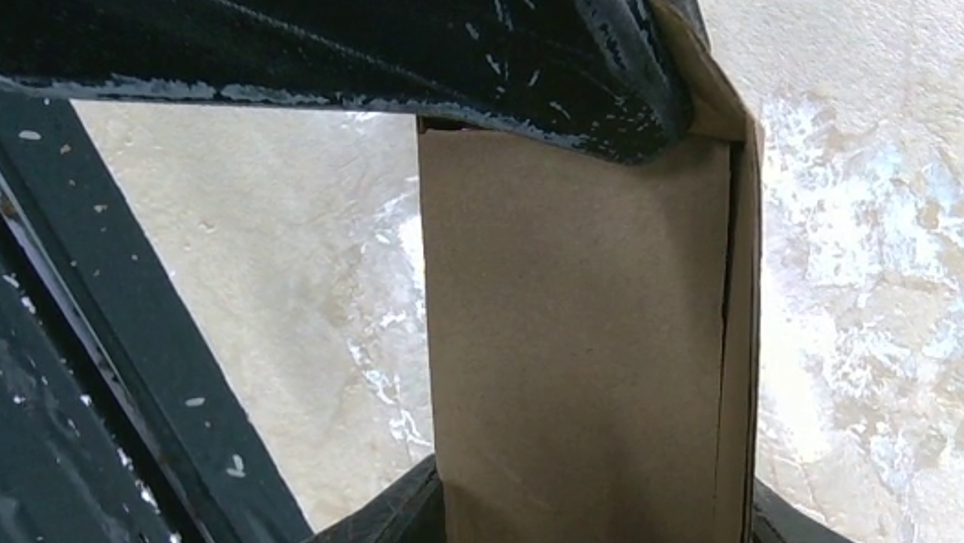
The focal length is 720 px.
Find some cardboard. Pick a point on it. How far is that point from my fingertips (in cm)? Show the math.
Where the fingertips would meet: pixel (581, 467), depth ~ 14.9 cm
Cardboard: pixel (592, 285), depth ~ 10.7 cm
Forward = object depth - fingertip depth = 10.7 - 14.9 = -4.2 cm
Right of the fingertips ~ 0.2 cm
Down from the fingertips ~ -3.2 cm
Straight-line distance = sqrt(forward**2 + right**2 + down**2) = sqrt((-4.2)**2 + 0.2**2 + (-3.2)**2) = 5.3 cm
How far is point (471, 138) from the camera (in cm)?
10.4
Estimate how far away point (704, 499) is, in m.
0.112
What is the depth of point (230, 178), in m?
0.205
